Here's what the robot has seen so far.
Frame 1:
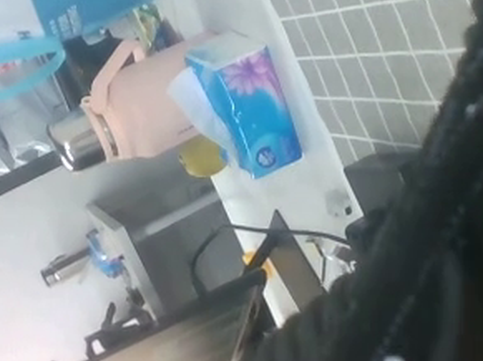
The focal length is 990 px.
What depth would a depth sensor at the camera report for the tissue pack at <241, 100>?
I'd say 103 cm.
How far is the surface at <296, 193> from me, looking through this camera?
The camera is 114 cm from the surface at <296, 193>.
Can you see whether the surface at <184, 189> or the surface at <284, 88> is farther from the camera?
The surface at <184, 189> lies farther out.
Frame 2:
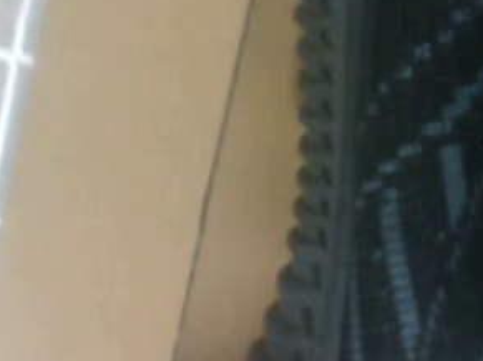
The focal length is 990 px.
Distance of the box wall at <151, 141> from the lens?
20 cm or so.
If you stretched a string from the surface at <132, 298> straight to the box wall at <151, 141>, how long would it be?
Just about 3 cm.
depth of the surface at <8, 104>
29 cm.
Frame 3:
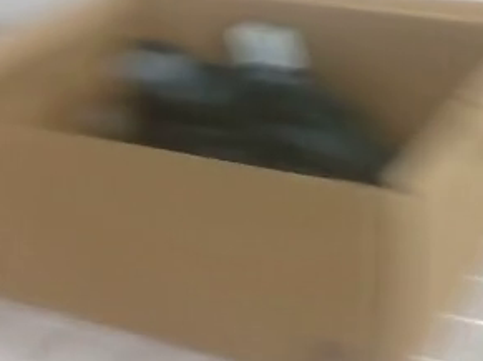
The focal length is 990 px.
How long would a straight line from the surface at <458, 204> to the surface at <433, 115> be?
Roughly 16 cm in a straight line.
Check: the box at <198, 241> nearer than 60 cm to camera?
yes
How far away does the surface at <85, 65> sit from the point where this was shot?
It's roughly 71 cm from the lens.
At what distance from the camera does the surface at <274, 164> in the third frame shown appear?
I'd say 60 cm.
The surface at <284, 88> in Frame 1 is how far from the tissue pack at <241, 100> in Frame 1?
5 cm
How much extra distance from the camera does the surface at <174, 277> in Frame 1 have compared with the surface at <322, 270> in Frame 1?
Around 229 cm, I think.
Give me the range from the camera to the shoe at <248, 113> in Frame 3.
Close to 61 cm.
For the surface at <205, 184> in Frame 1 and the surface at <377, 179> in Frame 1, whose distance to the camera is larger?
That's the surface at <205, 184> in Frame 1.
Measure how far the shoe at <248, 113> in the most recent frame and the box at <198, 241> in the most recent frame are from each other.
~13 cm
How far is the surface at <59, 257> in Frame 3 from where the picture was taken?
Roughly 56 cm from the viewpoint.
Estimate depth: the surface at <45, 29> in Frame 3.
I'd estimate 67 cm.
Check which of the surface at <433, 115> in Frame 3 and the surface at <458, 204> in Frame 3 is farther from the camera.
The surface at <433, 115> in Frame 3, I'd say.
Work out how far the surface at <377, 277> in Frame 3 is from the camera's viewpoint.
Roughly 46 cm.
